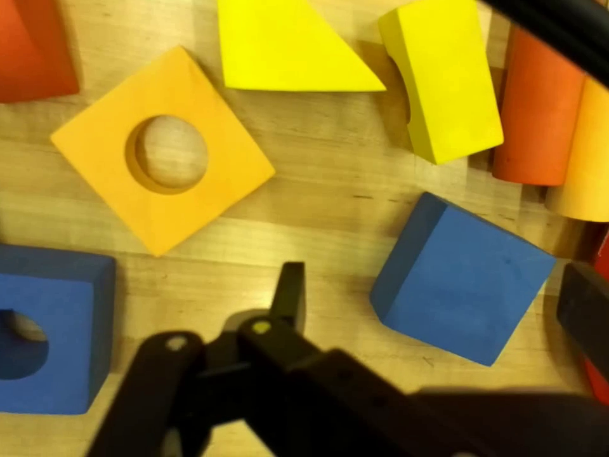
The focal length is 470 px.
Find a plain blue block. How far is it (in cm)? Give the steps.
Pixel: (464, 273)
Endpoints: (392, 251), (522, 316)
Apparent size = √((522 − 392)² + (316 − 251)²) = 145 px
True size ≈ 8.3 cm
Distance = focal length × true size / apparent size = 470 × 8.3 / 145 = 26.9 cm
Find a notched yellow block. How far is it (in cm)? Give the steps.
Pixel: (431, 29)
Endpoints: (406, 88), (487, 65)
Apparent size = √((487 − 406)² + (88 − 65)²) = 84 px
True size ≈ 4.0 cm
Distance = focal length × true size / apparent size = 470 × 4.0 / 84 = 22.4 cm
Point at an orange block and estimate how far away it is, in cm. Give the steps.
Pixel: (165, 213)
Endpoints: (103, 199), (228, 106)
Apparent size = √((228 − 103)² + (199 − 106)²) = 156 px
True size ≈ 7.5 cm
Distance = focal length × true size / apparent size = 470 × 7.5 / 156 = 22.6 cm
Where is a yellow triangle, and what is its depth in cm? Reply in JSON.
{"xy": [284, 51], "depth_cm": 20.9}
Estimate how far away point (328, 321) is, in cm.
29.3
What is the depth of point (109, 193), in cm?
22.4
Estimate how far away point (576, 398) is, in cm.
9.4
